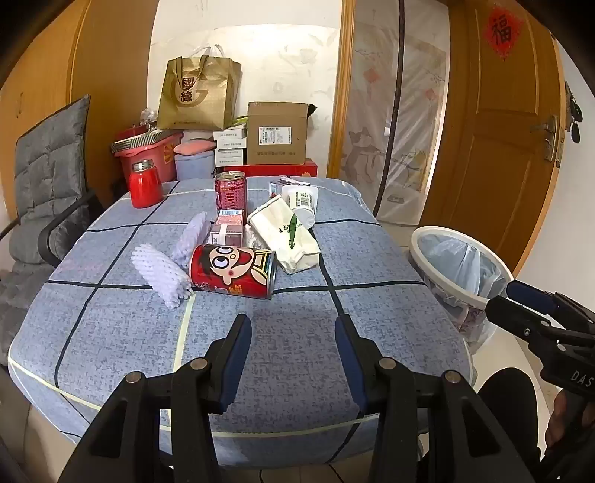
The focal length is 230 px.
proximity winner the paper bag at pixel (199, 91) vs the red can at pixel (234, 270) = The red can.
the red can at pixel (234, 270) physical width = 0.048 m.
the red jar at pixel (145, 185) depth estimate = 0.407 m.
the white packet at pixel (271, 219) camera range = 0.261 m.
